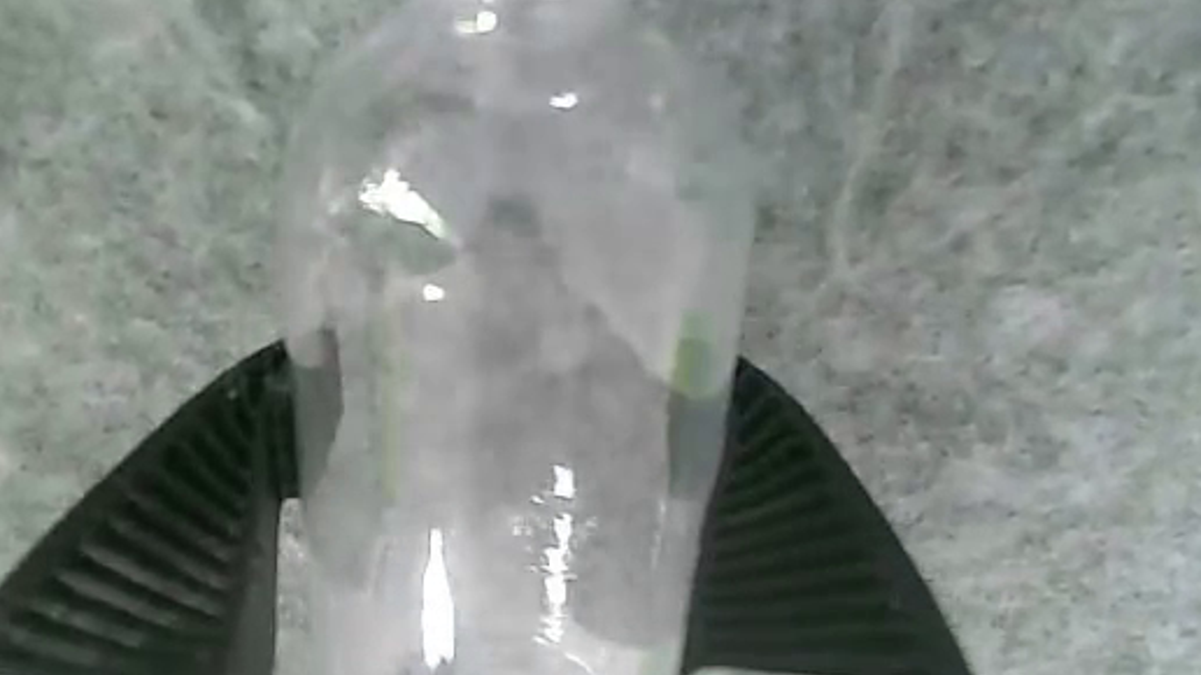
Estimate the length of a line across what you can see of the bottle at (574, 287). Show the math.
Real span ≈ 5.2 cm
Edges: (285, 287), (741, 287)
Span in pixels = 741 − 285 = 456 px
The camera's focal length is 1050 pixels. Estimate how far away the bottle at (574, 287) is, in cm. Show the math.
Distance from the camera = focal length × real span / span in pixels = 1050 × 5.2 / 456 = 12.0 cm
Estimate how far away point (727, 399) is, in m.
0.12
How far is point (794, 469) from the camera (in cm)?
10.5
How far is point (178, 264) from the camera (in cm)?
12.9
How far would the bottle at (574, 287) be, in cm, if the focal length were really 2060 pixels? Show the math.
Distance from the camera = focal length × real span / span in pixels = 2060 × 5.2 / 456 = 23.5 cm
